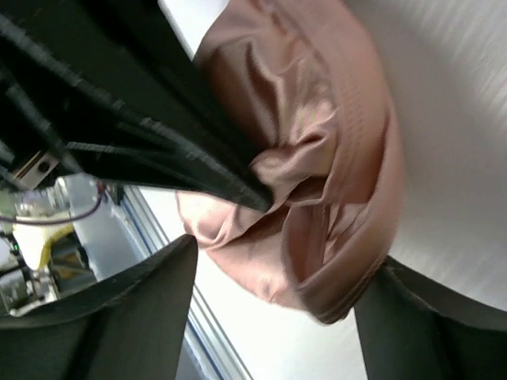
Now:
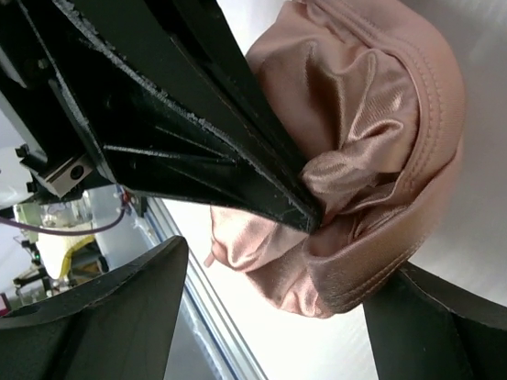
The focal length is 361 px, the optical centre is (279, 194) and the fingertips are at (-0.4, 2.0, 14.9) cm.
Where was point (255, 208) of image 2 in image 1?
[215, 194]
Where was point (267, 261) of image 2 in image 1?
[230, 238]
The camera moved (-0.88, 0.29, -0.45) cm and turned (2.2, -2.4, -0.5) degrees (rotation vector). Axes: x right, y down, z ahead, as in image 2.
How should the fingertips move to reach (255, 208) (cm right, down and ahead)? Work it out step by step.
In image 1: (215, 194)
Lens distortion: small
Without the rotation = (215, 194) rotated by (-2.2, 2.4, 0.5) degrees = (230, 207)
Parallax in x = 230 - 255 = -25 px
Pixels from centre = 230 - 279 = -49 px
Depth = (focal length · move right - pixels from centre · move ahead) / parallax = (361 · (-0.88) - (-49) · (-0.45)) / (-25) = (-317.68 - 22.05) / (-25) = -339.73 / (-25) = 13.6 cm
Right of the camera = (x - centre x) · depth / focal length = (255 - 279) · 13.6 / 361 = -0.9 cm
Down from the camera = (y - centre y) · depth / focal length = (208 - 194) · 13.6 / 361 = 0.5 cm
From the fingertips = (right, down, depth) - fingertips = (-0.9, 0.5, 13.6) - (-0.4, 2.0, 14.9) = (-0.5, -1.5, -1.3) cm
Would the fingertips close on that exact spot? no
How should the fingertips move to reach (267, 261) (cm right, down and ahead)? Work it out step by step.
In image 1: (230, 238)
Lens distortion: small
Without the rotation = (230, 238) rotated by (-2.2, 2.4, 0.5) degrees = (245, 252)
Parallax in x = 245 - 267 = -22 px
Pixels from centre = 245 - 279 = -34 px
Depth = (focal length · move right - pixels from centre · move ahead) / parallax = (361 · (-0.88) - (-34) · (-0.45)) / (-22) = (-317.68 - 15.3) / (-22) = -332.98 / (-22) = 15.1 cm
Right of the camera = (x - centre x) · depth / focal length = (267 - 279) · 15.1 / 361 = -0.5 cm
Down from the camera = (y - centre y) · depth / focal length = (261 - 194) · 15.1 / 361 = 2.8 cm
From the fingertips = (right, down, depth) - fingertips = (-0.5, 2.8, 15.1) - (-0.4, 2.0, 14.9) = (-0.1, 0.8, 0.2) cm
Would the fingertips close on that exact spot? yes
